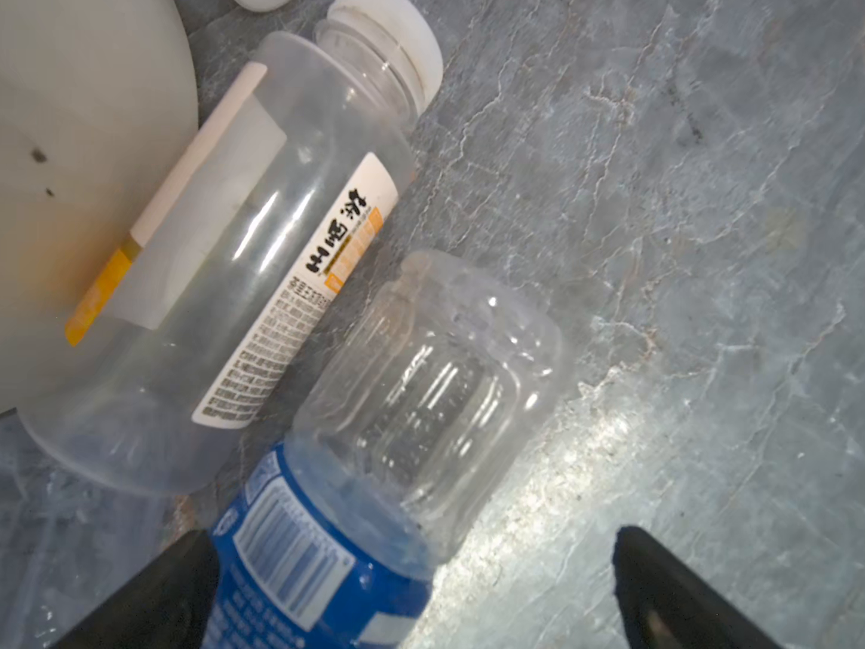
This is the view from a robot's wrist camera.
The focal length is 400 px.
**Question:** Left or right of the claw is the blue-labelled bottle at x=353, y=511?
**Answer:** Left

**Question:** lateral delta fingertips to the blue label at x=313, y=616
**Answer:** Left 2.1 cm

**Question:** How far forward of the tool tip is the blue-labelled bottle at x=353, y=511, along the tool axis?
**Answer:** Roughly 0.8 cm

